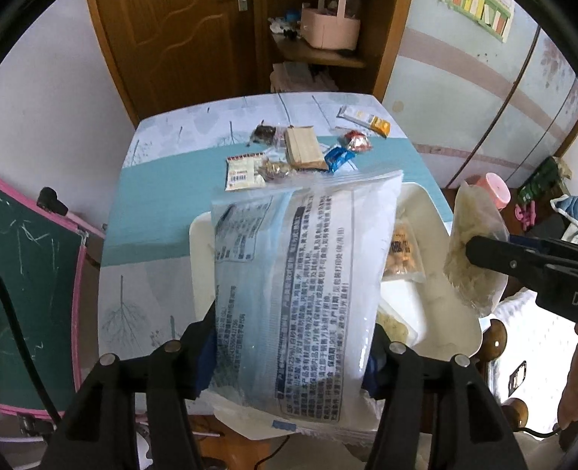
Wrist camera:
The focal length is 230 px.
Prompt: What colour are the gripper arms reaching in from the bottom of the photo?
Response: Black

Prompt: From where this photo was taken, how far away is the large white snack bag at 303,270? Answer in a sentence.
Response: The image puts the large white snack bag at 303,270 at a depth of 3.2in.

Prompt: need distance the large white snack bag at 303,270 to the white tray at 435,229
Answer in a sentence.
Response: Taking depth into account, the large white snack bag at 303,270 and the white tray at 435,229 are 10.8in apart.

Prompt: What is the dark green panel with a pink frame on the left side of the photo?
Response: A chalkboard

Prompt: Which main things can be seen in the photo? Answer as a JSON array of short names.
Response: ["large snack bag", "white tray", "table", "small wrapped snacks", "robot grippers", "chalkboard", "wooden cabinet", "pink basket"]

Prompt: Give me the depth of the surface at 209,77. Answer in a sentence.
Response: The camera sees the surface at 209,77 at a depth of 41.5in.

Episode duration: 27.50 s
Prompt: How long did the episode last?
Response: 27.50 s

Prompt: Which is the more distant of the white tray at 435,229 and the surface at 266,265? Answer in a sentence.
Response: Of the white tray at 435,229 and the surface at 266,265, the camera is farther from the white tray at 435,229.

